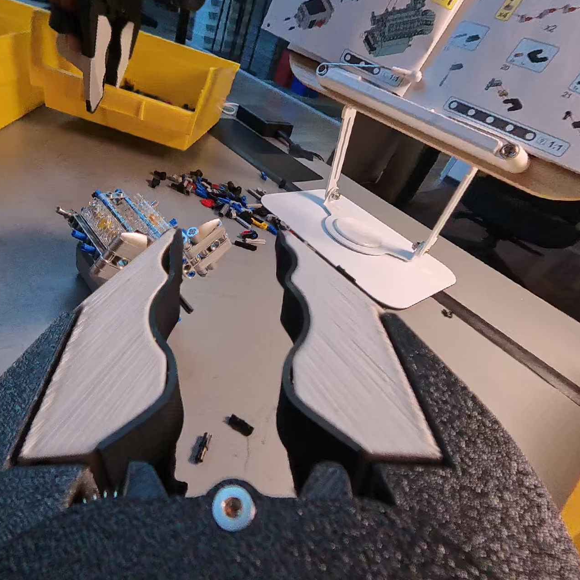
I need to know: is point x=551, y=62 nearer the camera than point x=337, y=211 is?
Yes.
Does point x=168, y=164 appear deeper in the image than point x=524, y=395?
Yes.
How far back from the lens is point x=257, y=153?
Approximately 603 mm.
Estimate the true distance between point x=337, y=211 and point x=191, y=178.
Approximately 200 mm.
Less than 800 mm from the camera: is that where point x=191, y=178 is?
Yes.
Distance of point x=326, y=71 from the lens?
Approximately 376 mm.
